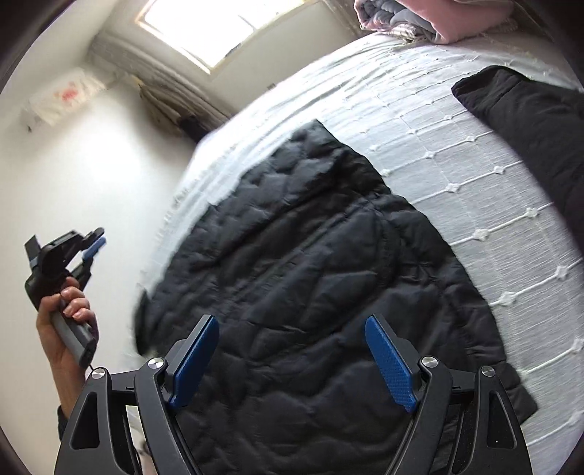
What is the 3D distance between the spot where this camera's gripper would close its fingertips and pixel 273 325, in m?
0.111

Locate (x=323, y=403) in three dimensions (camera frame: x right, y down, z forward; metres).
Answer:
(0.026, 0.123, 0.160)

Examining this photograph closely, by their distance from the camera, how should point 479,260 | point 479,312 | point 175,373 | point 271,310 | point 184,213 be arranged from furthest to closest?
1. point 184,213
2. point 271,310
3. point 479,260
4. point 479,312
5. point 175,373

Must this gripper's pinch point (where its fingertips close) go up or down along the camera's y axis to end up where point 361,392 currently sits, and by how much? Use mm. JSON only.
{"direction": "down", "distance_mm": 69}

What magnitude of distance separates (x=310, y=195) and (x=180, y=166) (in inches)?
86.46

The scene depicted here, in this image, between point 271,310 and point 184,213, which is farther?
point 184,213

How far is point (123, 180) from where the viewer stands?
1.413m

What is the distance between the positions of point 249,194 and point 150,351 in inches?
18.95

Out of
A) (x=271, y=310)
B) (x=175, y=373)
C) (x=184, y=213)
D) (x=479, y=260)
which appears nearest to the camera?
(x=175, y=373)

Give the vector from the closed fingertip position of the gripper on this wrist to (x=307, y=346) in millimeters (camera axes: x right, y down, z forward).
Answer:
(12, 47, 71)

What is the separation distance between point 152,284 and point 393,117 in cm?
86.4

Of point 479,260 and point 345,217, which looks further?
point 345,217

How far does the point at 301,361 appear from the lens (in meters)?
0.196

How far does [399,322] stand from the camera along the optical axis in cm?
15.7

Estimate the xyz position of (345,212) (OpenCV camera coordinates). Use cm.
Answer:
(6.3, -5.3, 25.9)

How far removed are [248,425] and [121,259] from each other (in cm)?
167.8

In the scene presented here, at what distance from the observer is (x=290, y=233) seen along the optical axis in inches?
11.91

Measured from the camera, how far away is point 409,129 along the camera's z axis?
285mm

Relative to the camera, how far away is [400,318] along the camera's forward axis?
158 millimetres

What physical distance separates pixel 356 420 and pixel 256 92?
2.573 m

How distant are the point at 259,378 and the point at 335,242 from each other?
0.167 meters

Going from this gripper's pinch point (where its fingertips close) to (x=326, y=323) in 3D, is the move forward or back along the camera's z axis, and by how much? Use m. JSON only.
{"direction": "forward", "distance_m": 0.067}

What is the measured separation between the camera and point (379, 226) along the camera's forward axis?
200mm

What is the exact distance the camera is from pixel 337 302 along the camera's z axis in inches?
7.69

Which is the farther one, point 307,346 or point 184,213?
point 184,213

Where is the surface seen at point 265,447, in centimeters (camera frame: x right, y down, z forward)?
(-2.9, 19.7, 17.2)

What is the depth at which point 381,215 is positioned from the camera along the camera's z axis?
20.7 cm
